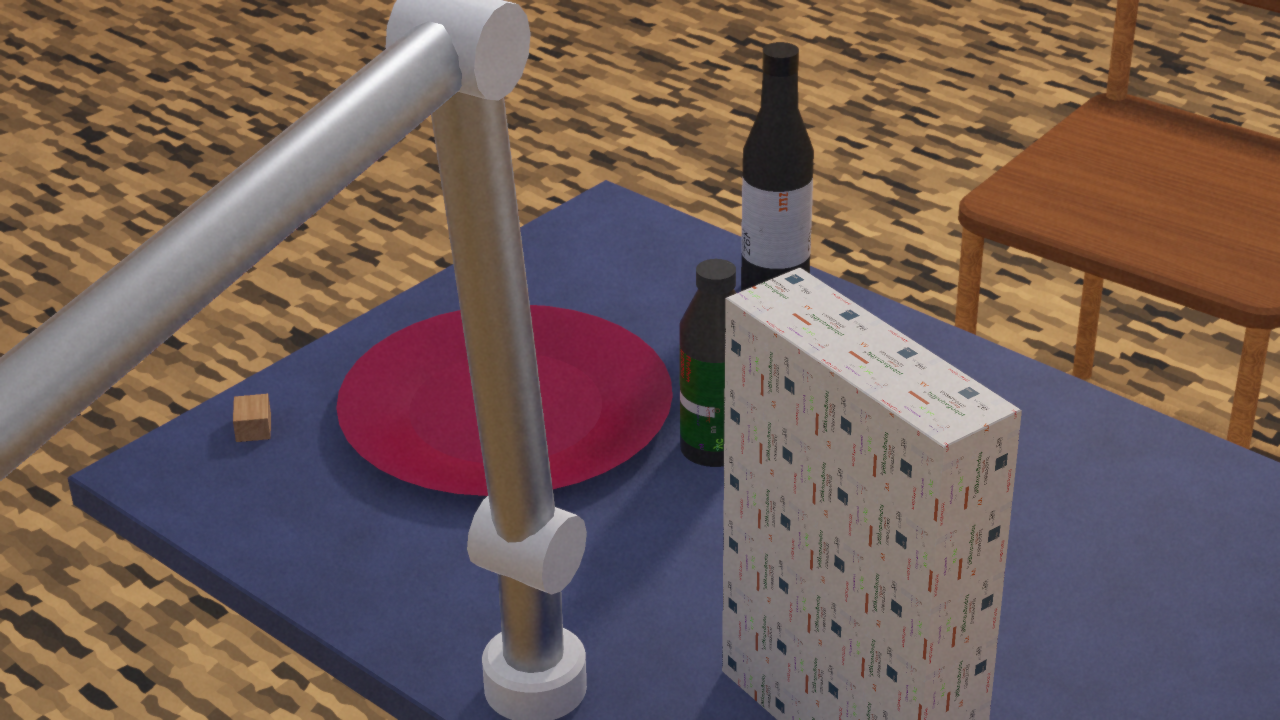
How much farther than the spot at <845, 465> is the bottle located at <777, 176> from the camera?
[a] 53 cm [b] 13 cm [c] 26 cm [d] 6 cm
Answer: [a]
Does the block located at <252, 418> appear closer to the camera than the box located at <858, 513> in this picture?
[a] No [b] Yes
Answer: [a]
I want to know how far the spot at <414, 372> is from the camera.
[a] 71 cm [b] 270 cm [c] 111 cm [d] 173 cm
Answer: [d]
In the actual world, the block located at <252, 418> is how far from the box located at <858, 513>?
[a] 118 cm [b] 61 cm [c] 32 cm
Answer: [b]
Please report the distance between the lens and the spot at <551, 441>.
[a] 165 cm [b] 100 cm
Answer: [a]
